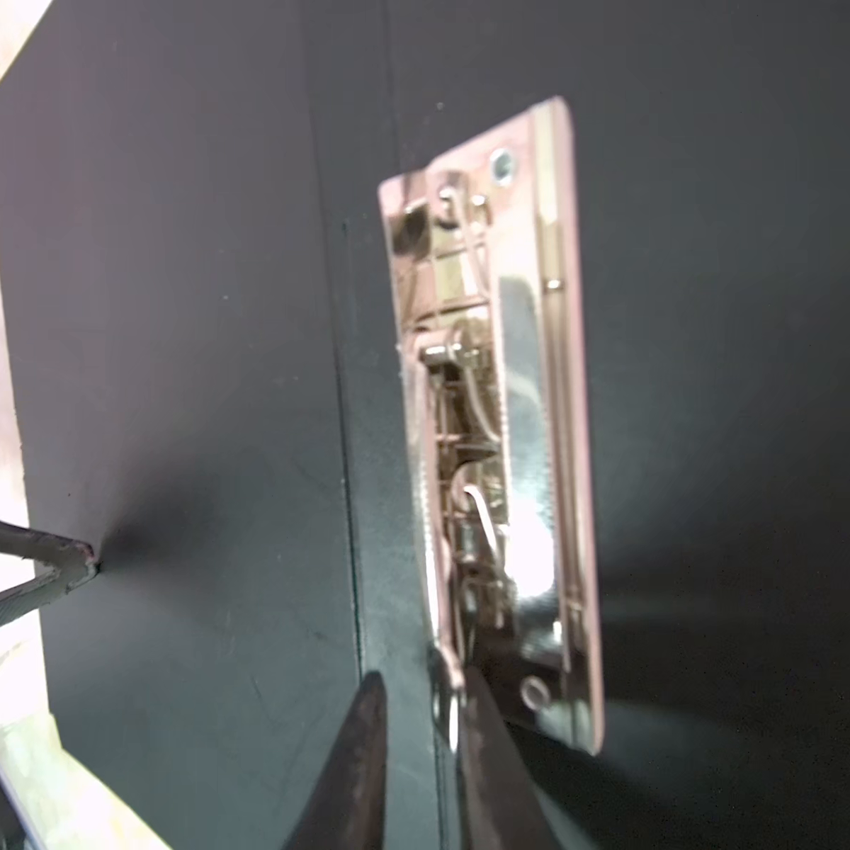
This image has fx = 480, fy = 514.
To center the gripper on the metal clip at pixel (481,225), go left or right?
Right
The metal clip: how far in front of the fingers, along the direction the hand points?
2.8 cm
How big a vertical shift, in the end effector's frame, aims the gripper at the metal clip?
7.9 cm up
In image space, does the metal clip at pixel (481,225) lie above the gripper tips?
Yes
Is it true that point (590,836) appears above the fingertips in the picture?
No
